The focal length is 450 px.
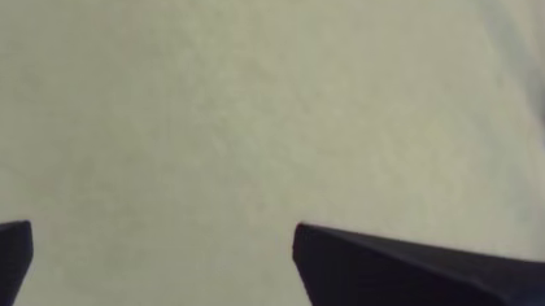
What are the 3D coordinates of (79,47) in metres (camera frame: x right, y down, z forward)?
(-0.100, -0.056, 0.215)

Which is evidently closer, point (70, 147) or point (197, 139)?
point (70, 147)

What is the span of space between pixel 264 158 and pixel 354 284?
177 mm

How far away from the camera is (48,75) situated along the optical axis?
0.670 ft

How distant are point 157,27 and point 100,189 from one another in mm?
98

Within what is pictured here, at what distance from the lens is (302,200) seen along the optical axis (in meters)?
0.27

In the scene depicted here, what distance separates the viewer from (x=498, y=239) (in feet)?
1.26

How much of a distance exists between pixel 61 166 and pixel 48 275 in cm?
5.5

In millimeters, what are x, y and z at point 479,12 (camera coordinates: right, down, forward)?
(238, -146, 444)

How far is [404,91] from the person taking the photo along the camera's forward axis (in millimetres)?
340

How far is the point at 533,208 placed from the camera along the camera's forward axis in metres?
0.43

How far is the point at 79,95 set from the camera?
0.21 meters

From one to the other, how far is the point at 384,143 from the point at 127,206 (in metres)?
0.19

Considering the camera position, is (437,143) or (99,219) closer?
(99,219)

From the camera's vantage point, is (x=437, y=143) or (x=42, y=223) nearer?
(x=42, y=223)

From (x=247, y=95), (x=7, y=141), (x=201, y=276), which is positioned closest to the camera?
(x=7, y=141)

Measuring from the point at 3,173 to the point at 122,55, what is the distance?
0.296ft

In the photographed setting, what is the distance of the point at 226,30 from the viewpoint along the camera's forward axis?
0.868ft

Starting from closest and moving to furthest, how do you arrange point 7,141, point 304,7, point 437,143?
point 7,141 < point 304,7 < point 437,143

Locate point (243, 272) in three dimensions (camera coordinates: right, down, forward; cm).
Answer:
(-1.4, 6.6, 24.2)

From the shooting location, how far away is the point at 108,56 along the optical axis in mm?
223

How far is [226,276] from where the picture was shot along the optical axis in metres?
0.24
